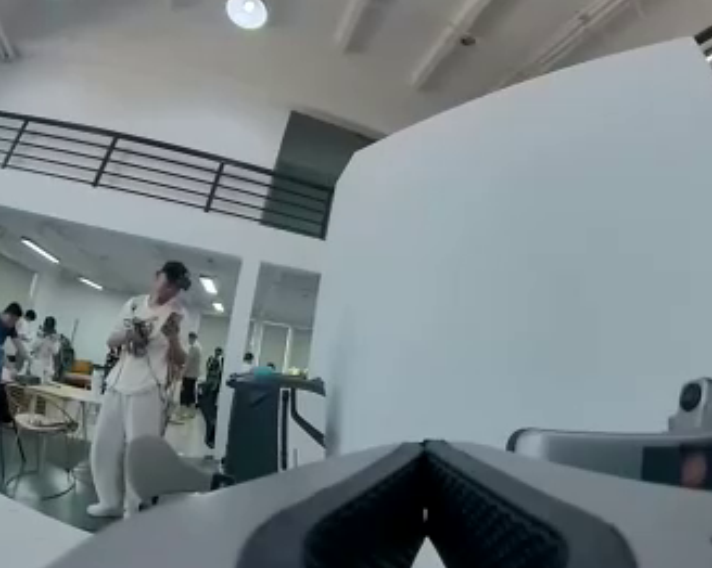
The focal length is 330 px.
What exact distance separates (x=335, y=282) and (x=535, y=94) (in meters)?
2.576

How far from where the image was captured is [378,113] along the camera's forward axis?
4856 mm

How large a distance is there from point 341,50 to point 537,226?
210.43 inches

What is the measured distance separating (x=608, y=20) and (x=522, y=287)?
495.6cm

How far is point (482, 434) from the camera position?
0.981 metres

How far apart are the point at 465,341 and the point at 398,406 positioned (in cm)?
60.6

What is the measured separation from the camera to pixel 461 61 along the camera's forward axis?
4.425 m

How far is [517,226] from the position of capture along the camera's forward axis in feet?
3.356

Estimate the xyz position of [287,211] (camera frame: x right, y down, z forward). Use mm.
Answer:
(-929, -968, 4344)

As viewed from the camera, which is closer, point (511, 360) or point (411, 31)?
point (511, 360)

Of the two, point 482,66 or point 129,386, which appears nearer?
point 129,386

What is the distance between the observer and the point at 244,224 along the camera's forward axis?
3.981 meters

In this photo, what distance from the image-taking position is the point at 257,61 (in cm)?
440.1

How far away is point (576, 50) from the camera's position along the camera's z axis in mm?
3576

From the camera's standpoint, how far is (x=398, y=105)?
4.989 m

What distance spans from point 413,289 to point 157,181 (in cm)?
378.6

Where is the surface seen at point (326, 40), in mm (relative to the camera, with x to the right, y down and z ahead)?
(-599, -3935, 4583)

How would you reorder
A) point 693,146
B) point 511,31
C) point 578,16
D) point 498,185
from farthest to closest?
point 511,31
point 578,16
point 498,185
point 693,146

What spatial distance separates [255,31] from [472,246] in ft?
17.775

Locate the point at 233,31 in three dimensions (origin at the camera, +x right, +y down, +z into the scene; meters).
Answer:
(-2.061, -3.909, 4.303)

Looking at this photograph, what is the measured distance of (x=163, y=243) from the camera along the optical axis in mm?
3794

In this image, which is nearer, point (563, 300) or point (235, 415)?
point (563, 300)

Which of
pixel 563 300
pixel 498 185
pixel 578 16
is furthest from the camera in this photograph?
pixel 578 16
